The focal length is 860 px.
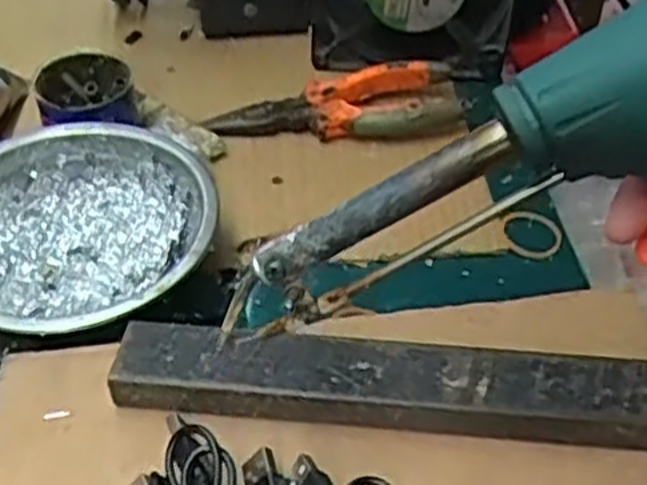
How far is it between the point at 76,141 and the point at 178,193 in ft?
0.191

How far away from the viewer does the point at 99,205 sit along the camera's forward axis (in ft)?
1.407

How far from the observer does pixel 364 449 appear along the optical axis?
304 millimetres

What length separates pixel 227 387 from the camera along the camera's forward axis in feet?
1.002

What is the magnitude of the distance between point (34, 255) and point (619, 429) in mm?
269

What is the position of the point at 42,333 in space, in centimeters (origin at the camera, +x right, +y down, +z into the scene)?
(-11.2, 3.6, 34.4)

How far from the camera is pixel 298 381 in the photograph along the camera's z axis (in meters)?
0.304

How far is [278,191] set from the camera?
17.95 inches

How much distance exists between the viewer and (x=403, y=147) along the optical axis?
486 millimetres

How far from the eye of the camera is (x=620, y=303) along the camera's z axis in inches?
14.11

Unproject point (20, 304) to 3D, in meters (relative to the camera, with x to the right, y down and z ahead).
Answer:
(-0.135, 0.028, 0.387)

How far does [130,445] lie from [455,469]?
0.371 feet

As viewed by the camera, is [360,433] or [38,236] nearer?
[360,433]

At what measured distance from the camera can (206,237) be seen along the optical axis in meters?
0.374

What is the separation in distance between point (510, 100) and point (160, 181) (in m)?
0.227

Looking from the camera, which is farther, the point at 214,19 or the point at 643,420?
the point at 214,19

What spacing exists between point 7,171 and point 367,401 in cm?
22.0

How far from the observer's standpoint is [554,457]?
0.300m

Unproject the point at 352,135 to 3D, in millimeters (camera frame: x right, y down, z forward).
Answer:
(16, -60, 482)

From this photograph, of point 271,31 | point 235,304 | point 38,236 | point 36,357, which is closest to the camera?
point 235,304

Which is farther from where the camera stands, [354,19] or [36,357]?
[354,19]

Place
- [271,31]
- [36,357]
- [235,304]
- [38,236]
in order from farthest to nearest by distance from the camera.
[271,31] > [38,236] > [36,357] > [235,304]

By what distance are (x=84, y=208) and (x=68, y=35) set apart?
0.201m
